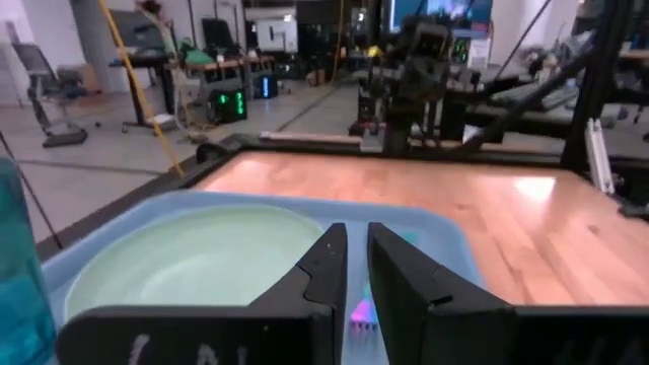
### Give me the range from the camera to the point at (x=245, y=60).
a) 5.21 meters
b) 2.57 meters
a

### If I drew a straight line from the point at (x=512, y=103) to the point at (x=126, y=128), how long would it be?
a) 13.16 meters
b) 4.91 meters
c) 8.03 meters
b

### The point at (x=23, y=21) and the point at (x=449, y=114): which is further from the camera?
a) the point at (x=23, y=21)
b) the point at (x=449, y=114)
a

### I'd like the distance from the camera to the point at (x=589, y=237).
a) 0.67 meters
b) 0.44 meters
b

